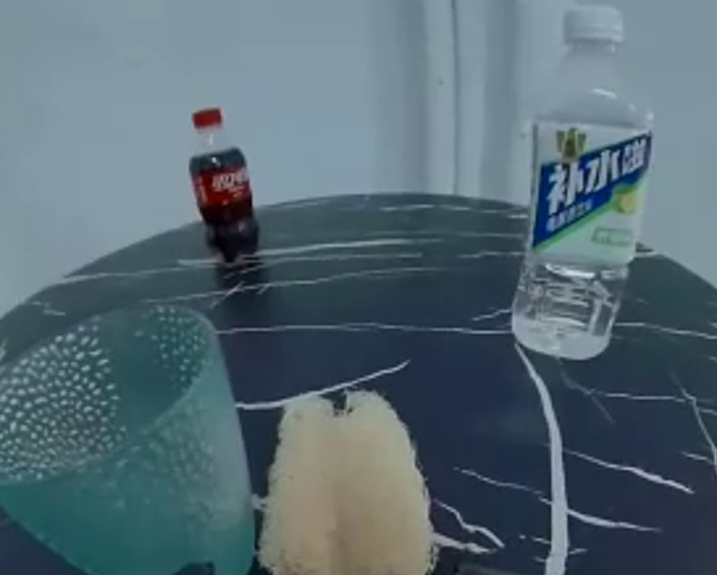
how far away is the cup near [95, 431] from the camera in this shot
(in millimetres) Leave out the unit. 120
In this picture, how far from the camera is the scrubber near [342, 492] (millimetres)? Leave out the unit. 131
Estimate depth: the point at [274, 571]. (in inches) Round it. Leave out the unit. 4
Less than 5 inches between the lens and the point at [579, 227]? No.
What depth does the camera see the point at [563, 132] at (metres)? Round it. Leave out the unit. 0.19
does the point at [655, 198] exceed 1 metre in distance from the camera No.
